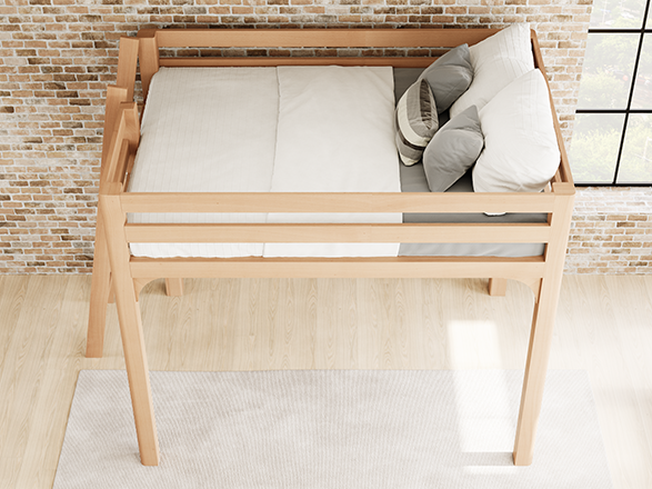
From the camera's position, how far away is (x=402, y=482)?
122 inches

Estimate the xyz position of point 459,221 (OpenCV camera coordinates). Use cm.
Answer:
(49, -8, 271)

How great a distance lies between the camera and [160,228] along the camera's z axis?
2.60 meters

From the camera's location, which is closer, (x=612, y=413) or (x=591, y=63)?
(x=612, y=413)

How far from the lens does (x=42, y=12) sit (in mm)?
3433

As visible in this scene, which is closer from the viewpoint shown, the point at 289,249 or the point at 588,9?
the point at 289,249

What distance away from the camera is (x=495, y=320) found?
384 cm

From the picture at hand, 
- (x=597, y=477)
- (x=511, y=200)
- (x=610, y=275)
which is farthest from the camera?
(x=610, y=275)

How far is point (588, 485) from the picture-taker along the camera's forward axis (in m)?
3.08

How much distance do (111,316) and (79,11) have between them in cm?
152

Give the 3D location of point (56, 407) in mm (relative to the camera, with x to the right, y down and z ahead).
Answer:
(-1259, 759, 3435)

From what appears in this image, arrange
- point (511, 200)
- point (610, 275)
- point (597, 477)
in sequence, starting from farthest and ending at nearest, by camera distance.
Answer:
point (610, 275) → point (597, 477) → point (511, 200)

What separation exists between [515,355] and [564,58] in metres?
1.48

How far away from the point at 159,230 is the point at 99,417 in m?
1.23

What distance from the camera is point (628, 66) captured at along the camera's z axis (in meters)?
4.43

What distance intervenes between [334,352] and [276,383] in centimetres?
35

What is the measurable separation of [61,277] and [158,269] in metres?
1.69

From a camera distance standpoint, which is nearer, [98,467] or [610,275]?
[98,467]

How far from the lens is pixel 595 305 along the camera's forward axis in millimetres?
3933

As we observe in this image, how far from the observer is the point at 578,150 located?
4664mm

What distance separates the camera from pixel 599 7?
14.1 feet

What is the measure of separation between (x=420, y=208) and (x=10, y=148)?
7.66ft

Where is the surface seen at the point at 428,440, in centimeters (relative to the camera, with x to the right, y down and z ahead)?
(46, 87, 326)
